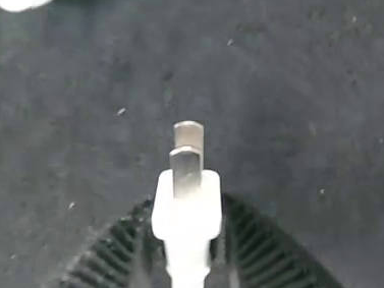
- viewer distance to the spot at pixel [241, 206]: 12.5 cm
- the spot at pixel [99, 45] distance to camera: 12.5 cm
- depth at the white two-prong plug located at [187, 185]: 12.0 cm
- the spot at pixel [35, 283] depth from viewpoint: 15.5 cm
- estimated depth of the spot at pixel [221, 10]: 12.1 cm
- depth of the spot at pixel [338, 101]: 13.1 cm
